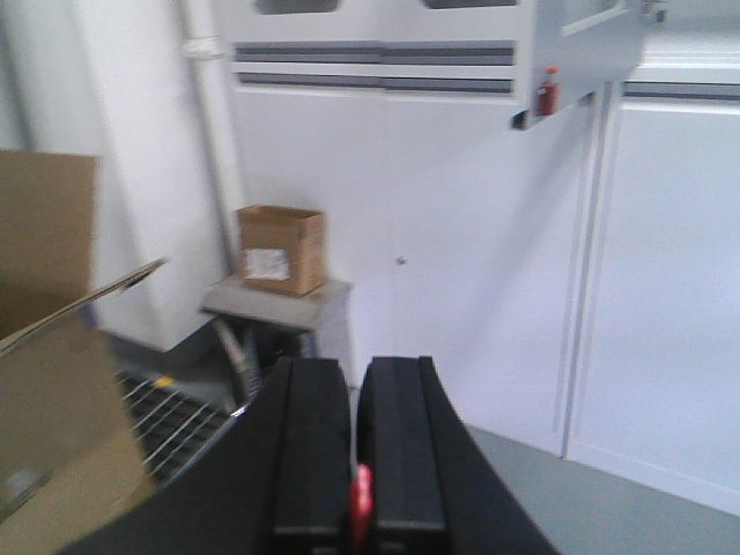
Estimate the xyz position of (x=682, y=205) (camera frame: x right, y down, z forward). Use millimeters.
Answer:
(577, -82, 1014)

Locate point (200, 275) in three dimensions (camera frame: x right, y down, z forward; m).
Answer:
(-0.476, 0.074, 1.752)

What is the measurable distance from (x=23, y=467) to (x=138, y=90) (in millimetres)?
936

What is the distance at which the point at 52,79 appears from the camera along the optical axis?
137.9 centimetres

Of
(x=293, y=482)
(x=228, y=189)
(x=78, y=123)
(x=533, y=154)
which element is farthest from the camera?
(x=228, y=189)

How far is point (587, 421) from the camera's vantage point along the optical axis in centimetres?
130.9

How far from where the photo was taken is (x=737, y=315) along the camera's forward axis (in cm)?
104.8

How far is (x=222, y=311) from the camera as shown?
142.8cm

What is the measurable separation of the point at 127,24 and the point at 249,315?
0.755 metres

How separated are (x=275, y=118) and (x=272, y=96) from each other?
52 mm

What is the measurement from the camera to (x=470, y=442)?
0.089m

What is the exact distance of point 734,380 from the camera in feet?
3.614

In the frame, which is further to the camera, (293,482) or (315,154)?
(315,154)

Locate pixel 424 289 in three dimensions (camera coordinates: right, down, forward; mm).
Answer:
(168, 92, 1381)

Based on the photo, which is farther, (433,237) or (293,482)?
(433,237)

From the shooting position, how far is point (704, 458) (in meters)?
1.203

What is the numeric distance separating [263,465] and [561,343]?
50.23 inches

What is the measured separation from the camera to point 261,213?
4.856 feet

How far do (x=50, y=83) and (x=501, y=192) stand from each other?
1090 millimetres

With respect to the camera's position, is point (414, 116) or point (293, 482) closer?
point (293, 482)

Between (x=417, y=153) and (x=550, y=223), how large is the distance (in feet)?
1.028

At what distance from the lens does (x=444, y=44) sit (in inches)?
43.56

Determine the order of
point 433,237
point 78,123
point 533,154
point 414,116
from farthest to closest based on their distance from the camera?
1. point 78,123
2. point 433,237
3. point 414,116
4. point 533,154
